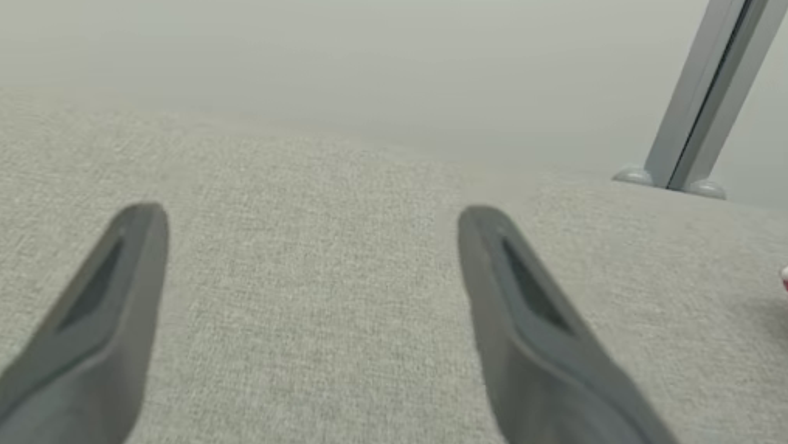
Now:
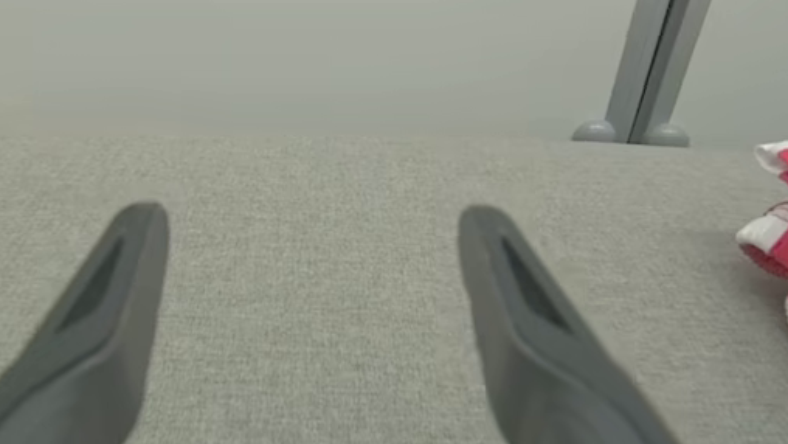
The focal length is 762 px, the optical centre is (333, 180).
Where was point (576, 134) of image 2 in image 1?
[616, 176]
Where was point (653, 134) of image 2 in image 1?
[692, 187]
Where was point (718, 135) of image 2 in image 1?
[757, 196]
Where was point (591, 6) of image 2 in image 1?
[642, 56]
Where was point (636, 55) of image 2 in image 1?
[681, 108]
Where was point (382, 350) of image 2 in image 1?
[421, 343]
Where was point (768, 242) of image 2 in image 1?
out of view
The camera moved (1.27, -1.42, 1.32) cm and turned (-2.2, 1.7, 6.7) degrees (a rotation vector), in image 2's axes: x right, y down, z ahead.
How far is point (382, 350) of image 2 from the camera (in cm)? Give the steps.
Match in image 1: (421, 343)
Lens distortion: small
Corrected for the turn = (421, 343) rotated by (2.2, -1.7, -6.7) degrees = (414, 302)
Shift in y = 302 - 350 = -48 px
Pixels from centre = 302 - 180 = 122 px
Depth = (focal length × move down - pixels from centre × move ahead) / shift = (762 × (-1.42) - 122 × 1.32) / (-48) = (-1082.04 - 161.04) / (-48) = -1243.08 / (-48) = 25.9 cm
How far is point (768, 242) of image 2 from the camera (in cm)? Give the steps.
Match in image 1: out of view, so can't triangulate
Estimated depth ≈ 28.1 cm
